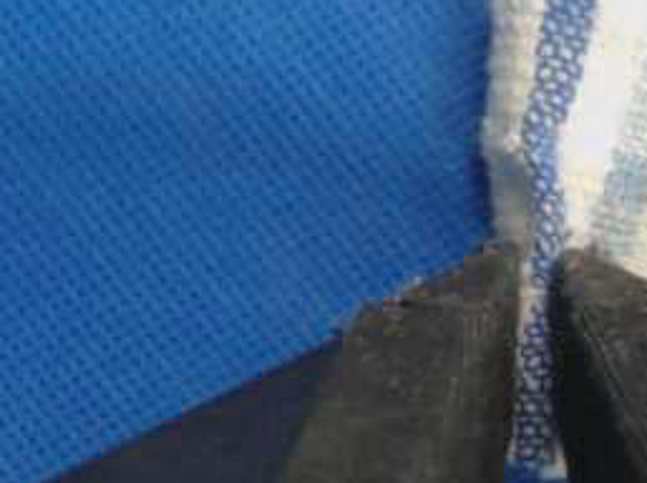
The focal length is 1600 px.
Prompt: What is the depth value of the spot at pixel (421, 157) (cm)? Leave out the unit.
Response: 15.8

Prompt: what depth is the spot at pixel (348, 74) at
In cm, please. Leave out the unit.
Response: 15.7

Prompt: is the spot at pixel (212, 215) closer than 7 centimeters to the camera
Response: no

